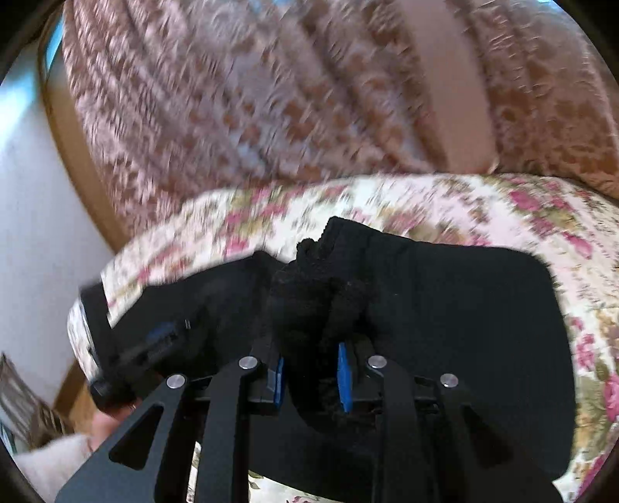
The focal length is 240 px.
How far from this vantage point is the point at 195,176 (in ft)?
1.994

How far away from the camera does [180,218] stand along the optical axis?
0.682 m

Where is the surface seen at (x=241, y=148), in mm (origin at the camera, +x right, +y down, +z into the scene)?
(-161, -262, 503)

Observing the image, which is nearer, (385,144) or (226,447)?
(226,447)

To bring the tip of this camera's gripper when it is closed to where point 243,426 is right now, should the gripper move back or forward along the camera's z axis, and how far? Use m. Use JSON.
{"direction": "back", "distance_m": 0.076}

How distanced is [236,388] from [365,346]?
0.053 meters

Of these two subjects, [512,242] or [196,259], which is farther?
[196,259]

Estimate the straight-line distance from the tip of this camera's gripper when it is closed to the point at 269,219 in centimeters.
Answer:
37.0

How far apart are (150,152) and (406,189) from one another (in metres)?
0.685

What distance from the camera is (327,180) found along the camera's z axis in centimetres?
54.0

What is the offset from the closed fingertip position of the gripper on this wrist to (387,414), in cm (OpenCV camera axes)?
(2.1, 0.8, -7.5)

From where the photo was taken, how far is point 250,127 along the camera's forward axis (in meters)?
0.456

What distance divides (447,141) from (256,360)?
0.477m

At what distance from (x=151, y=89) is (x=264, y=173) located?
0.404 metres

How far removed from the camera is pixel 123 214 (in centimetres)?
66.2

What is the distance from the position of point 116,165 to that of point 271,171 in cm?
57.9

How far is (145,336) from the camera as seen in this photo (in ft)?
0.960

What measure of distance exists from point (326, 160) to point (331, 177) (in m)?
0.048

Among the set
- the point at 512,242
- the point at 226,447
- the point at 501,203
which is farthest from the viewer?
the point at 501,203

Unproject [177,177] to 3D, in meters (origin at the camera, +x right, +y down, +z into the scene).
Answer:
(-0.402, -0.249, 0.613)

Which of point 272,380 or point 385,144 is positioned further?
point 385,144

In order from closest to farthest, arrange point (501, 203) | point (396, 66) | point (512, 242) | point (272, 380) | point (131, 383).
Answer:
point (272, 380) < point (131, 383) < point (512, 242) < point (501, 203) < point (396, 66)

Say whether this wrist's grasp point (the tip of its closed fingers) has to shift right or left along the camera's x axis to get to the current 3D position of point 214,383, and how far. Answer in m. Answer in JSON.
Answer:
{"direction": "left", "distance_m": 0.033}

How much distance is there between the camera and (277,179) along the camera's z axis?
1.840 ft

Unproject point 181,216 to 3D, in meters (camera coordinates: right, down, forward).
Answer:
(-0.420, -0.143, 0.690)

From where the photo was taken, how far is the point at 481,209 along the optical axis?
29.9 centimetres

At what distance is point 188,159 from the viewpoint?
561mm
